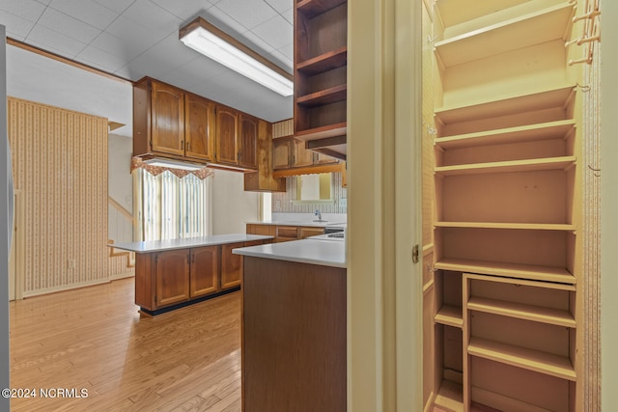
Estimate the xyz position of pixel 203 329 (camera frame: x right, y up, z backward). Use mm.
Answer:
(-1064, -1244, -2693)

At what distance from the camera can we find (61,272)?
395 centimetres

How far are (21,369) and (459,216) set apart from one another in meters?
3.37

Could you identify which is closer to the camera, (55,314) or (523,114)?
(523,114)

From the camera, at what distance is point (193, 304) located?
11.1 ft

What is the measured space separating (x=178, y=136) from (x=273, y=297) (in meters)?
2.59

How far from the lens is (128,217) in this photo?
5172 millimetres

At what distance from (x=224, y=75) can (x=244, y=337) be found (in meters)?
2.62

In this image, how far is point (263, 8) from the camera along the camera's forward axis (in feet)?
6.37

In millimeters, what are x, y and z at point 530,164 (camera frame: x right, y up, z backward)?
(1158, 217, -1398)

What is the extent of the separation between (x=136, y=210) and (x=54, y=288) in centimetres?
177

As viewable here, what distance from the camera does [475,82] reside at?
173cm

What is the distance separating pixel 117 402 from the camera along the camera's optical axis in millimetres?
1649

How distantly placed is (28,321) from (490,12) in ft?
16.2

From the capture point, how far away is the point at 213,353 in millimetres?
2225

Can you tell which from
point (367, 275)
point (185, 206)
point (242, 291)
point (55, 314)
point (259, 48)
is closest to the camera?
point (367, 275)

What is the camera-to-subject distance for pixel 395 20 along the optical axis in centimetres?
88

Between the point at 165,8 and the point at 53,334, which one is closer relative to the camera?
the point at 165,8

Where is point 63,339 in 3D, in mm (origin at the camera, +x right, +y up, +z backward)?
(-2289, -1241, -2492)

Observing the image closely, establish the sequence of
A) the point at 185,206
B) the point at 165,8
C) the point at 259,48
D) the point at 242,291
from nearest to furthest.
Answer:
the point at 242,291
the point at 165,8
the point at 259,48
the point at 185,206

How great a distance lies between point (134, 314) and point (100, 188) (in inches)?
94.1

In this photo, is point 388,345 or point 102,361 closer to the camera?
point 388,345

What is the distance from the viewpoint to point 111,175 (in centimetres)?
502
